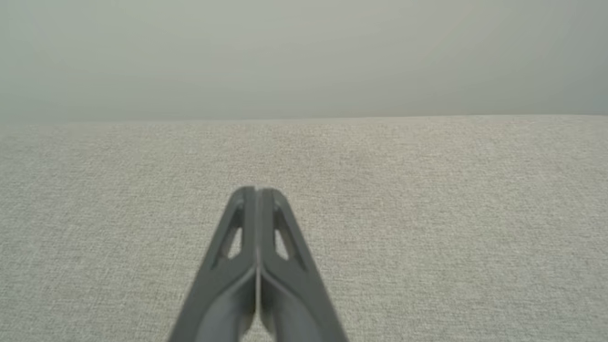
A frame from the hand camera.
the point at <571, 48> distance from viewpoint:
63 cm
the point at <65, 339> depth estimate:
23 cm
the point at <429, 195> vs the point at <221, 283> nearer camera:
the point at <221, 283>
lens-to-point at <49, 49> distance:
66 cm
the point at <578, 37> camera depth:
62 cm
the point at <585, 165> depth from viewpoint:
39 cm
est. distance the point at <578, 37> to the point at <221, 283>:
68 cm
